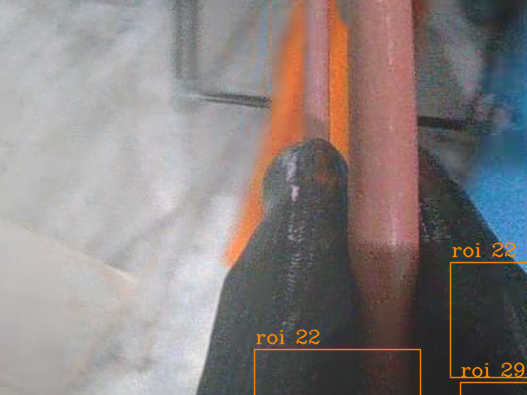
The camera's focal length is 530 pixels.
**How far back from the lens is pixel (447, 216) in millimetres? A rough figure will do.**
66 millimetres

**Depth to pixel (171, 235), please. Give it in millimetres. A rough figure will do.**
884 millimetres

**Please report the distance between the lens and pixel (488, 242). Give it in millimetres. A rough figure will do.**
64 millimetres

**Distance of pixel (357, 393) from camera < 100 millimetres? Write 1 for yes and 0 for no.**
1

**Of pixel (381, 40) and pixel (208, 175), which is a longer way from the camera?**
Pixel (208, 175)

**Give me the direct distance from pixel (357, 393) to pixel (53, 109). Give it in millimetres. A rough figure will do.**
1064 millimetres

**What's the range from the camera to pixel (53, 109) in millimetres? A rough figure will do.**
1030 millimetres

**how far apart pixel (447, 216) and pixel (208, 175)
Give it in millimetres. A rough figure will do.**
892 millimetres

